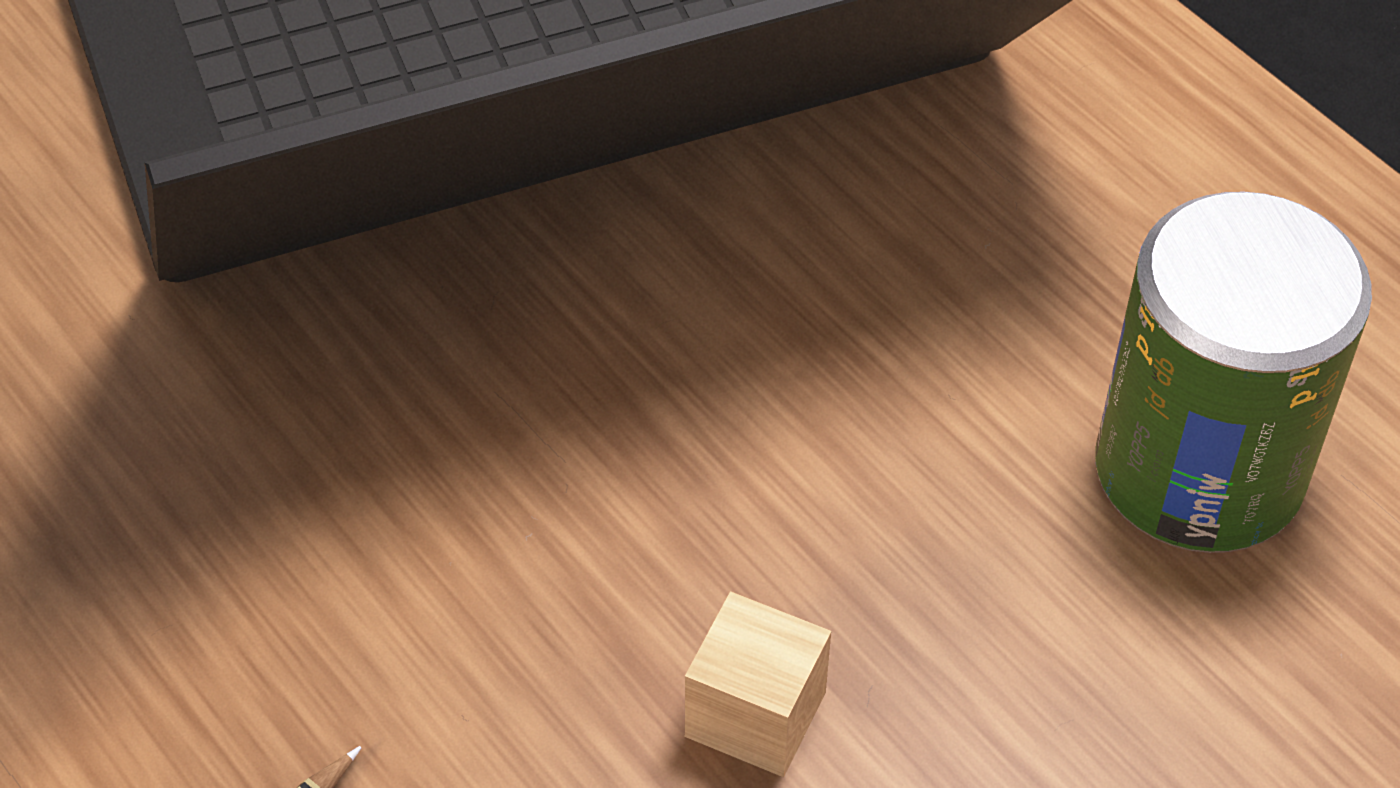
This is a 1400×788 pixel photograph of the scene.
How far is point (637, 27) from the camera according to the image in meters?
0.989

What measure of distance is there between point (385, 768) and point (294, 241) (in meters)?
0.219

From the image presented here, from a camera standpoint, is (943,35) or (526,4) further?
(526,4)

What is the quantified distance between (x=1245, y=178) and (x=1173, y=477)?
183 mm

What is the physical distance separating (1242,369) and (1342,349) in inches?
1.30

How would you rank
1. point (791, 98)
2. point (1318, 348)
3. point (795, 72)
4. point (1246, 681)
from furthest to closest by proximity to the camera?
point (791, 98)
point (795, 72)
point (1246, 681)
point (1318, 348)

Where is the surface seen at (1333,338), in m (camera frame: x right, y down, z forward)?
(0.197, -0.017, 0.772)

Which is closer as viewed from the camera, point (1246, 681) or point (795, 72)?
point (1246, 681)

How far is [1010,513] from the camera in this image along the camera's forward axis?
0.864 m

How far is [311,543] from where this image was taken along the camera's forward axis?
0.855 meters

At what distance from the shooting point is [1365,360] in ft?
2.970

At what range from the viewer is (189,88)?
96.7 cm

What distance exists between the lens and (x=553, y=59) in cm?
73.7

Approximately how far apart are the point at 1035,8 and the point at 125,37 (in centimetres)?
35.9

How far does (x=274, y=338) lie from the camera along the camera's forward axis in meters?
0.909

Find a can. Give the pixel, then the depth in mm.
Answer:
(1229, 369), 771 mm

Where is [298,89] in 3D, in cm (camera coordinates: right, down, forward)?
(-15.6, -11.8, 96.6)

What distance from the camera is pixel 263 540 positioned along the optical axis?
0.855 metres
